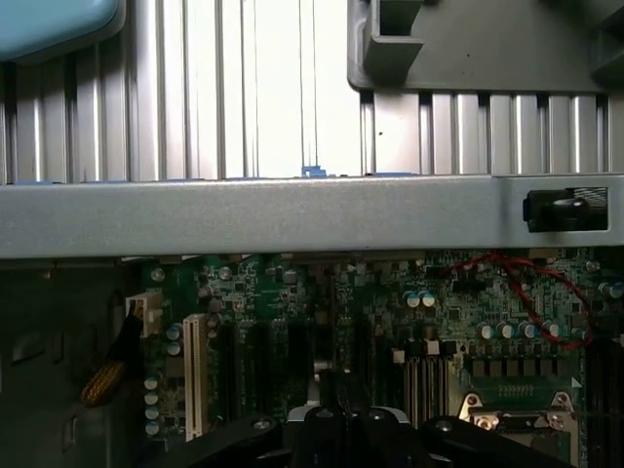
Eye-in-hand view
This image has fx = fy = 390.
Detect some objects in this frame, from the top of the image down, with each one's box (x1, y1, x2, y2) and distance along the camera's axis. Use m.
1. light blue plastic object: [0, 0, 126, 62]; 0.214 m
2. green computer motherboard: [143, 249, 620, 466]; 0.224 m

